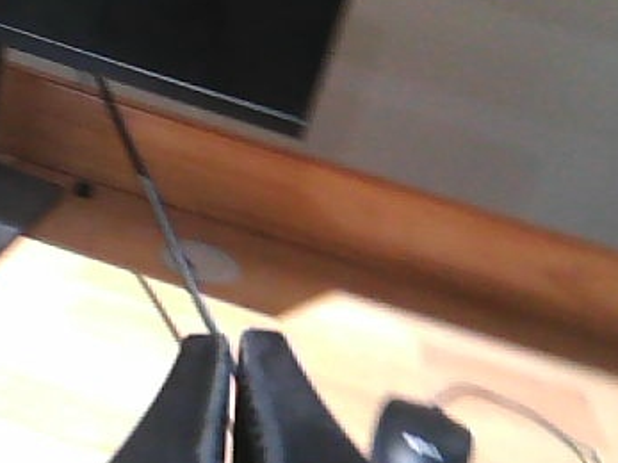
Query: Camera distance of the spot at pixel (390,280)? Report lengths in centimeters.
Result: The photo places the spot at pixel (390,280) at a depth of 75.8 cm.
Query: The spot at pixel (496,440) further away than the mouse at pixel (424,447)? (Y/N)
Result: Y
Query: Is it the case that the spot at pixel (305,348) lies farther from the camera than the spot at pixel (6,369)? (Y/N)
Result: Y
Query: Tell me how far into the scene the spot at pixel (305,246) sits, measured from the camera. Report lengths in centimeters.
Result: The photo places the spot at pixel (305,246) at a depth of 77.1 cm.
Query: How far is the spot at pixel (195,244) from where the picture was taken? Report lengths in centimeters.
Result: The spot at pixel (195,244) has a depth from the camera of 71.9 cm.
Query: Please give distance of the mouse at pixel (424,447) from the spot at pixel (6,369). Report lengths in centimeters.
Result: Measured point to point, the mouse at pixel (424,447) and the spot at pixel (6,369) are 24.9 cm apart.
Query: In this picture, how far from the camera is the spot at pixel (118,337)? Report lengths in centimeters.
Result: Along the camera's viewing axis, the spot at pixel (118,337) is 57.8 cm out.
